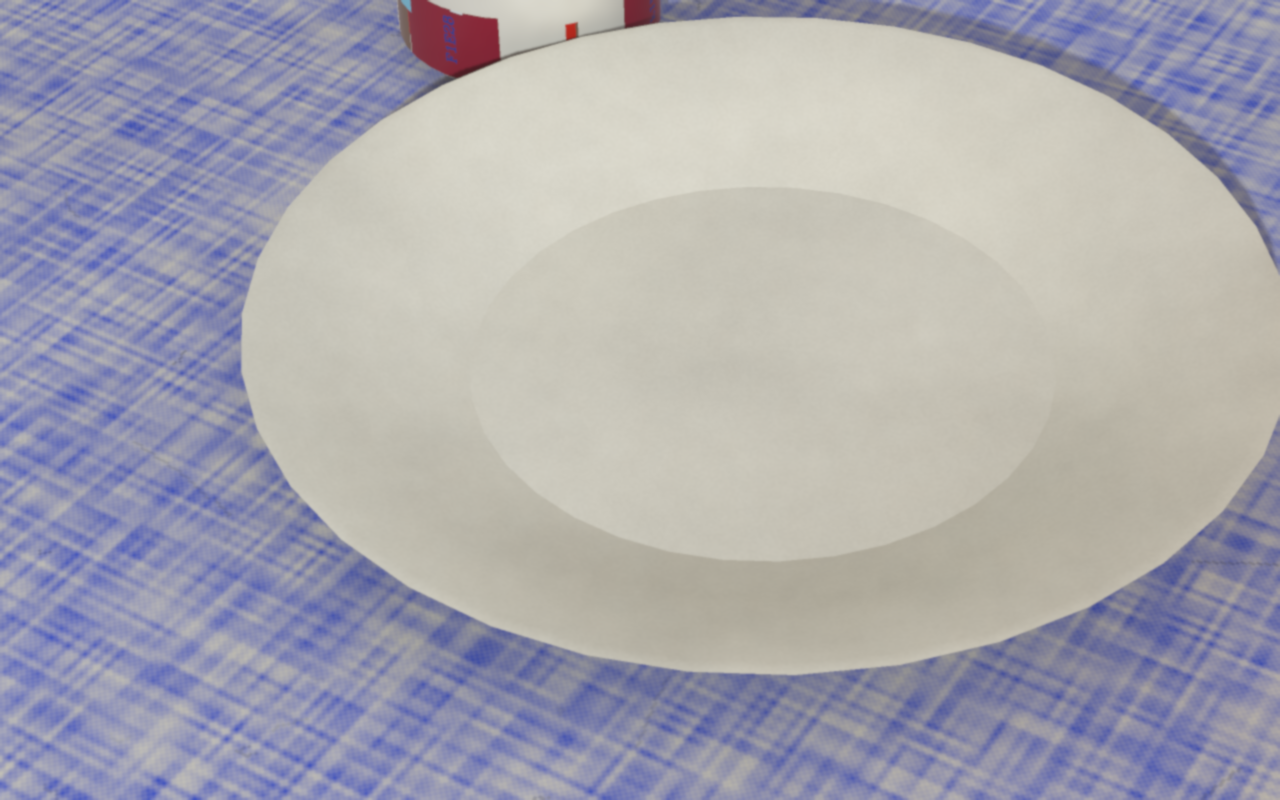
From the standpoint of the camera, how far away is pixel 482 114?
0.626 m

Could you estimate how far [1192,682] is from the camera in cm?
50.5

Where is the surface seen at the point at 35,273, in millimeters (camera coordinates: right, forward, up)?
(-140, 613, 29)

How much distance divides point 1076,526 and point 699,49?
0.180 metres

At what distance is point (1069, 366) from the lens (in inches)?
22.43

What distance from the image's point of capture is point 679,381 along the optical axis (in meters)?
0.571

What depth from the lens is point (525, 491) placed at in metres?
0.544

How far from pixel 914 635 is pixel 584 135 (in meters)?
0.186

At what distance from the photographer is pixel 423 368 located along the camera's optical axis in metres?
0.571

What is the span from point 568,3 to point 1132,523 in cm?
20.8

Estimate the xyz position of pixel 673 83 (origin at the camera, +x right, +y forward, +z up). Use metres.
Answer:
(0.008, 0.639, 0.076)

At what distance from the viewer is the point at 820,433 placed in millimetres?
557

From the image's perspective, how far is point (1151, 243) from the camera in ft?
1.926

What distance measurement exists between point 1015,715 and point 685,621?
0.065m

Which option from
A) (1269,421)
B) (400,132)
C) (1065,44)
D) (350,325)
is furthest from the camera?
(1065,44)

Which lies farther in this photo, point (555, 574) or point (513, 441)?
point (513, 441)

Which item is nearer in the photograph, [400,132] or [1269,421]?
[1269,421]
